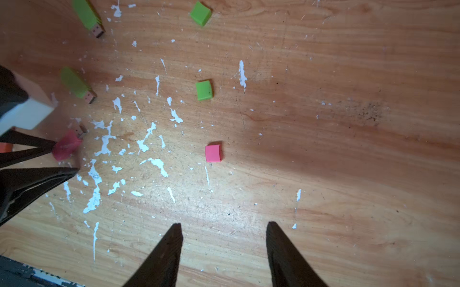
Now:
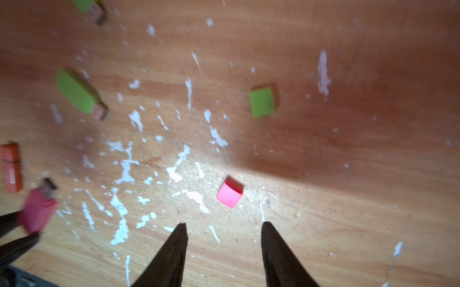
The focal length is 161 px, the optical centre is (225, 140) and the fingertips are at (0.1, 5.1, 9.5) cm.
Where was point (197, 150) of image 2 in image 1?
[161, 126]
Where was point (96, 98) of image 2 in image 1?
[88, 87]
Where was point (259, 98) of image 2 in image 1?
[201, 87]
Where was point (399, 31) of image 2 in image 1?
[281, 50]
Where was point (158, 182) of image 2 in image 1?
[129, 152]
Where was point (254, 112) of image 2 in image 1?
[198, 97]
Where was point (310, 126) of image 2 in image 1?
[236, 107]
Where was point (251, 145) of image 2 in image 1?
[199, 121]
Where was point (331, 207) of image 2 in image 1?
[253, 165]
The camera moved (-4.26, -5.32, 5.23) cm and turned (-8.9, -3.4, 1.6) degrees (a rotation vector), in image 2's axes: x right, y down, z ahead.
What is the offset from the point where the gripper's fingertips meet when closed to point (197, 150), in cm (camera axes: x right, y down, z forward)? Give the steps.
Same point in image 1: (161, 126)
Lens distortion: small
Without the rotation = (161, 126) rotated by (8.9, 3.4, -1.6) degrees = (170, 103)
Parallax in y = 103 - 150 = -47 px
Pixels from centre = 103 - 140 = -37 px
Depth = (focal length · move down - pixels from centre · move ahead) / parallax = (161 · (-5.32) - (-37) · 5.23) / (-47) = (-856.52 - (-193.51)) / (-47) = -663.01 / (-47) = 14.1 cm
Right of the camera = (x - centre x) · depth / focal length = (197 - 225) · 14.1 / 161 = -2.5 cm
Down from the camera = (y - centre y) · depth / focal length = (150 - 140) · 14.1 / 161 = 0.9 cm
From the fingertips = (right, down, depth) - fingertips = (-2.5, 0.9, 14.1) - (0.1, 5.1, 9.5) = (-2.6, -4.2, 4.6) cm
Is that point where the fingertips would close? no
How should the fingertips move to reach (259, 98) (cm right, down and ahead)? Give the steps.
Same point in image 1: (201, 87)
Lens distortion: small
Without the rotation = (201, 87) rotated by (8.9, 3.4, -1.6) degrees = (208, 59)
Parallax in x = 208 - 259 = -51 px
Pixels from centre = 208 - 225 = -17 px
Depth = (focal length · move right - pixels from centre · move ahead) / parallax = (161 · (-4.26) - (-17) · 5.23) / (-51) = (-685.86 - (-88.91)) / (-51) = -596.95 / (-51) = 11.7 cm
Right of the camera ≈ 2.5 cm
Down from the camera ≈ -2.9 cm
From the fingertips = (right, down, depth) - fingertips = (2.5, -2.9, 11.7) - (0.1, 5.1, 9.5) = (2.4, -8.0, 2.2) cm
Is that point where the fingertips would close? no
